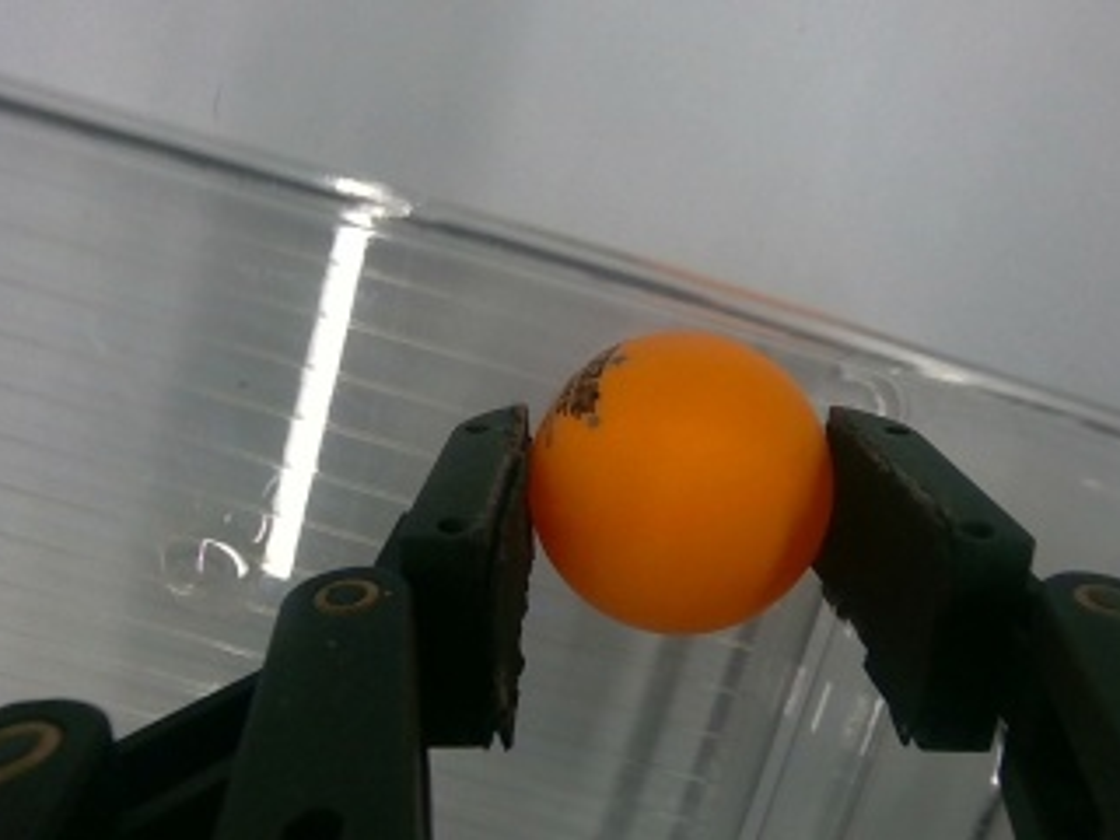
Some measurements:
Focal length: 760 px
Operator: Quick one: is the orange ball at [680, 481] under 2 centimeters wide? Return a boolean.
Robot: false
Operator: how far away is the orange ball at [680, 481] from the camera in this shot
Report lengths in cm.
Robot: 7
